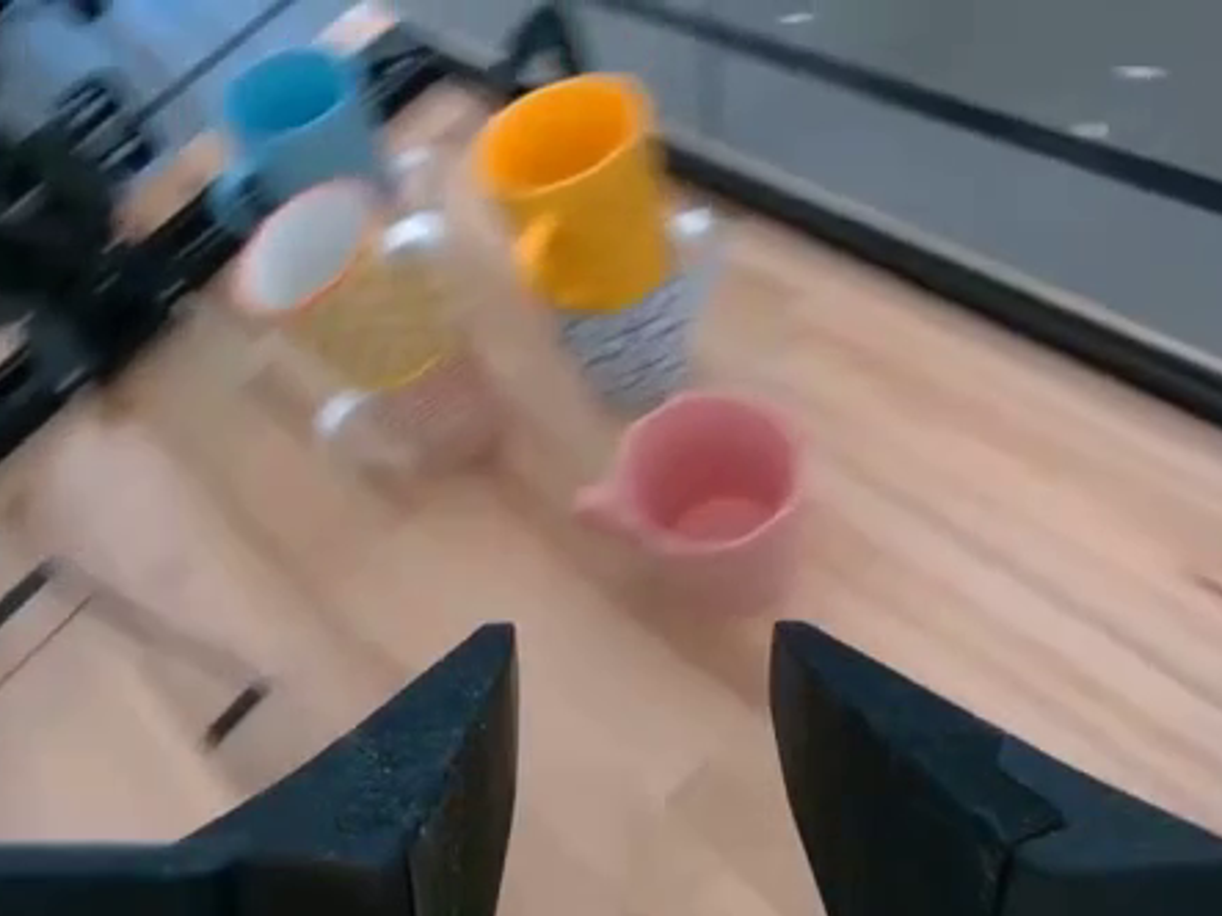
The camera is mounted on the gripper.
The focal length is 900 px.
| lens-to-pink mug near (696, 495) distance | 51.5 centimeters |
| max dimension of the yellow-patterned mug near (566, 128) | 11.7 centimeters |
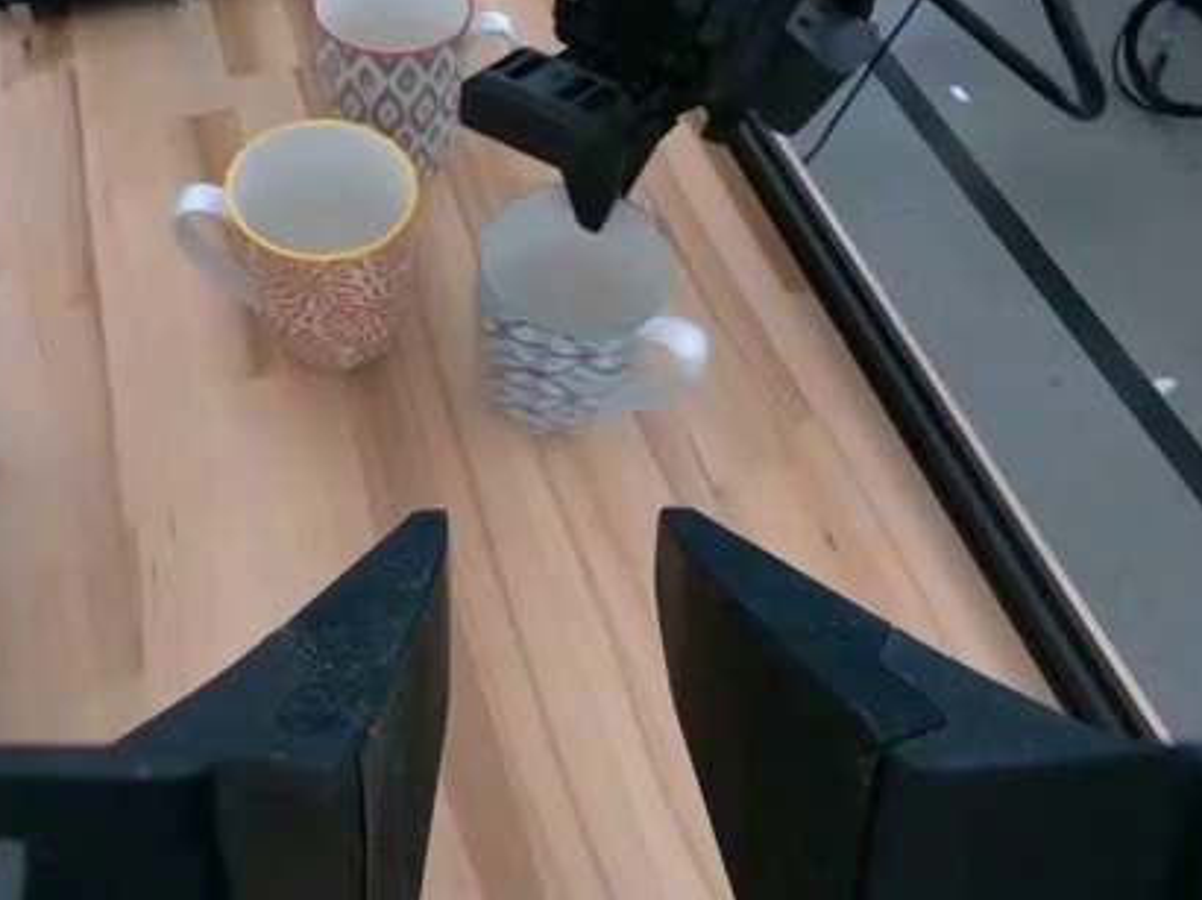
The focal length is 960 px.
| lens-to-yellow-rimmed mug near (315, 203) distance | 45.2 centimeters |
